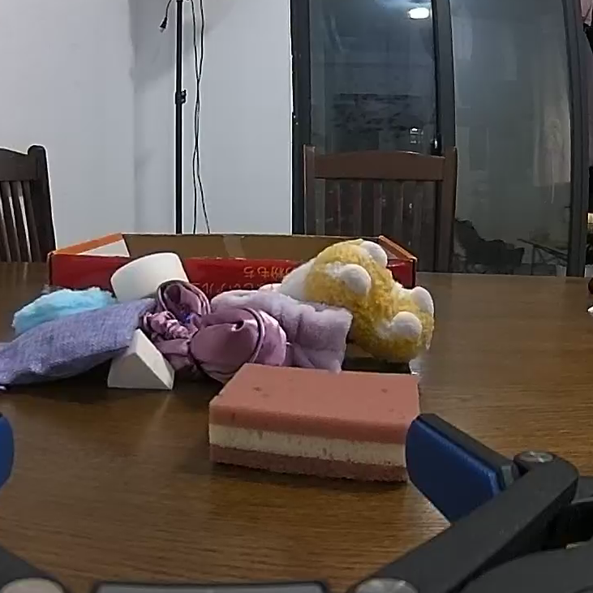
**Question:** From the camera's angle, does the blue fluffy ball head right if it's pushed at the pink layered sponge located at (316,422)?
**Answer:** Yes.

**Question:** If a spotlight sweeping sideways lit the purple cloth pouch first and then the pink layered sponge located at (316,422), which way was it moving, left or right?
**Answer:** Right.

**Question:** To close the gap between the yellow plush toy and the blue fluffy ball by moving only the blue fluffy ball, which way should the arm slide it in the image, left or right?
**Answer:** Right.

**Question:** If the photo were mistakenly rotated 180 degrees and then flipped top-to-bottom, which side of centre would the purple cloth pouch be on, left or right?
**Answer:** Right.

